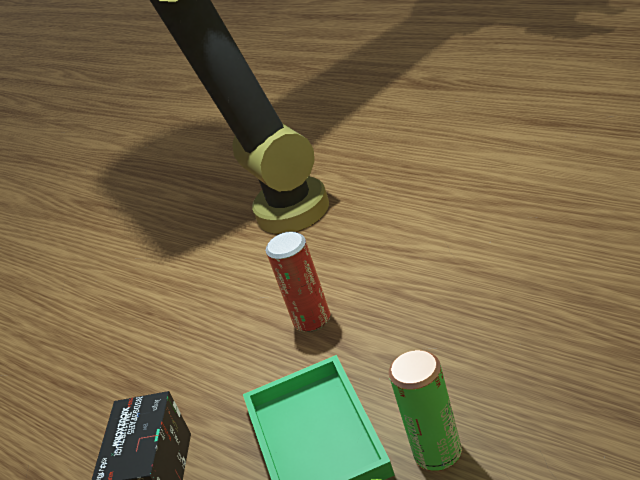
Straight-line distance, the can seen at <425, 410> to pixel <507, 191>?
About 1.7ft.
Could you estimate how far pixel <156, 395> is from the camera?
About 3.4ft.
i need the depth for the can seen at <425, 410>
About 2.9ft.
how far is it pixel <314, 135> to the tray seen at <316, 427>
About 2.4ft.
Hey, which is nearer the camera, the tray seen at <316, 427> or pixel <23, 383>?
The tray seen at <316, 427>.
Which is the closer of the two, pixel <314, 135> or pixel <327, 361>?
Pixel <327, 361>.
Is the camera closer to pixel <507, 191> than to pixel <244, 178>? (Y/N)
Y.
Please compute the straight-line distance between pixel <23, 383> and pixel <156, 395>.
About 1.0ft.
